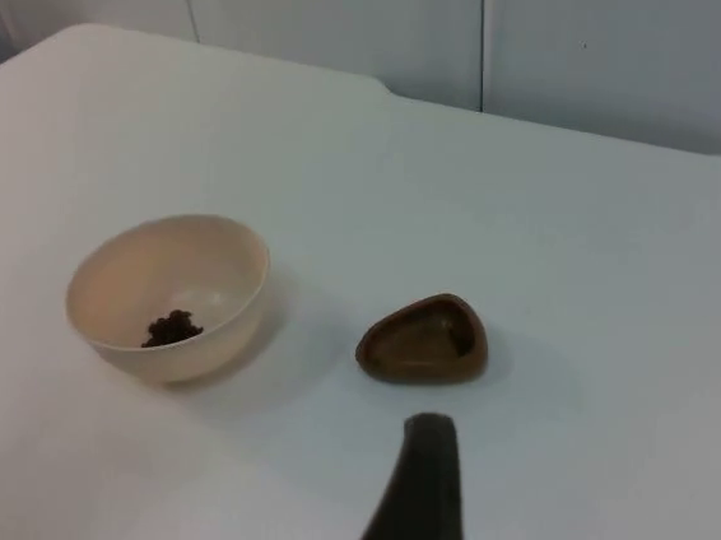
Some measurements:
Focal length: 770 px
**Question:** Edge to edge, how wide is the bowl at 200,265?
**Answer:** 13.9 centimeters

